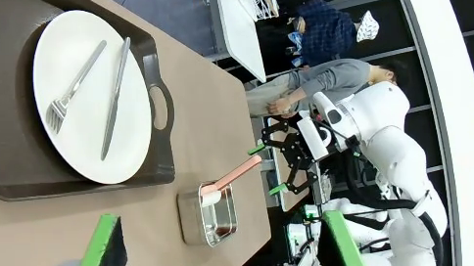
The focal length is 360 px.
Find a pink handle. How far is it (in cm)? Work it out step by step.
Location: (256, 158)
Edges: (216, 186), (260, 157)
Apparent size = √((260 - 216)² + (186 - 157)²) = 53 px
Real size ≈ 10.6 cm
Distance = focal length × real size / apparent size = 360 × 10.6 / 53 = 72.0 cm
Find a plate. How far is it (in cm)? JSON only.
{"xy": [69, 39], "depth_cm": 46.0}
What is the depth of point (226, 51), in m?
1.358
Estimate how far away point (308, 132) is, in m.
0.606
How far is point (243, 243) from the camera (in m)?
0.952
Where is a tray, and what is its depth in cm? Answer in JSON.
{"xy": [23, 168], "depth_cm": 35.9}
